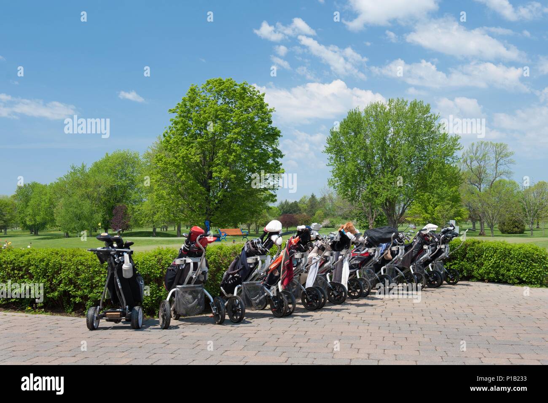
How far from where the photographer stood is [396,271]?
39.2 ft

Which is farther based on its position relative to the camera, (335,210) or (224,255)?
(335,210)

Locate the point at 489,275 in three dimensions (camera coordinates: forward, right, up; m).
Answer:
(12.88, 6.22, -2.14)

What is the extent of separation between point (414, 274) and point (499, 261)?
312 cm

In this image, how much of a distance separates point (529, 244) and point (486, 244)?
3.67 ft

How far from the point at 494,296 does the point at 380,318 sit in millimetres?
4187

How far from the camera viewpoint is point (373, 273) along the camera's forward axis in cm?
1077

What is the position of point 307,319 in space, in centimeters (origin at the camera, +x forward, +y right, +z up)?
(761, 56, -200)

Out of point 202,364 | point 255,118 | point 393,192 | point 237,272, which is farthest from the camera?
point 393,192

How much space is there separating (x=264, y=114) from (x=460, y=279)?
18549 millimetres

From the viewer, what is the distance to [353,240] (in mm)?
10250

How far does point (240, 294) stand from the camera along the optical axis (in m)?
7.86

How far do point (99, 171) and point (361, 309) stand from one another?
6647 cm

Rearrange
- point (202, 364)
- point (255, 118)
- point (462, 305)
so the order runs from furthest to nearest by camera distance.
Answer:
1. point (255, 118)
2. point (462, 305)
3. point (202, 364)

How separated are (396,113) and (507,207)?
2352 cm

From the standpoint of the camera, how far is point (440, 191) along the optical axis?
125 ft

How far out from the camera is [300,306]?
29.4 ft

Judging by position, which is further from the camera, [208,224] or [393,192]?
[393,192]

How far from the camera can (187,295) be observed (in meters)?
7.19

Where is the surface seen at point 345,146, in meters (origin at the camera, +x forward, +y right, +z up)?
(41.12, 6.54, 5.08)

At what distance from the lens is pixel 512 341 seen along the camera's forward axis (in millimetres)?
6098

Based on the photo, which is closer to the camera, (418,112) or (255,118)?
(255,118)

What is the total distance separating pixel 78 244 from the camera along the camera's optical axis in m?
42.8
